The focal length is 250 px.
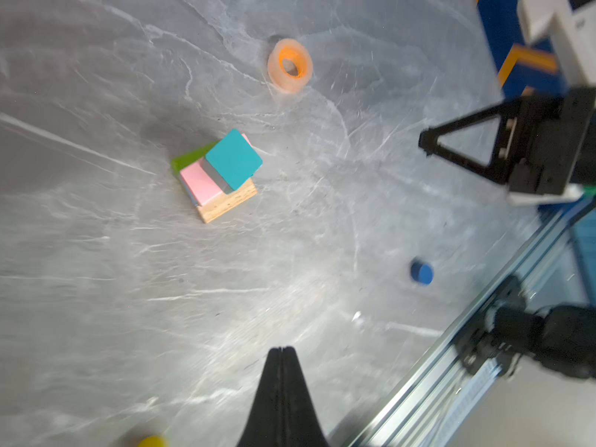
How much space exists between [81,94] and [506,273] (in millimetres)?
676

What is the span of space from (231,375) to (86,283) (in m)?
0.166

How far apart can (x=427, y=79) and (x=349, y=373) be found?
430 millimetres

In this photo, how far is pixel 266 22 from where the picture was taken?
0.293 meters

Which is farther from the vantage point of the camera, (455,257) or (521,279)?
(521,279)

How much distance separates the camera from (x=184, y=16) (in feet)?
0.830

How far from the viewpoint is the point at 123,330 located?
0.226 metres

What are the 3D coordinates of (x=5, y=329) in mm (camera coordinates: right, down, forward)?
(-239, 81, 189)

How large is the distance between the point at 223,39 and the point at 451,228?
1.381 feet

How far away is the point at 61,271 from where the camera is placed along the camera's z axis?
20.6cm

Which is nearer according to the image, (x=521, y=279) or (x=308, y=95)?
(x=308, y=95)

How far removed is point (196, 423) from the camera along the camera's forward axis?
25.3 cm

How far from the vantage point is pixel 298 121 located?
1.015ft

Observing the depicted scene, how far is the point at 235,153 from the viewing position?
168mm

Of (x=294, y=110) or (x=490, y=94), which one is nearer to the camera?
(x=294, y=110)

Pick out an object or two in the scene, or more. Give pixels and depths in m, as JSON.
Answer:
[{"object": "teal cube", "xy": [234, 159], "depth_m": 0.168}]

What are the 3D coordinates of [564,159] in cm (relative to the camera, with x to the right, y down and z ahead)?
(17.3, -3.9, 17.5)

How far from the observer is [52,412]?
20.2 centimetres
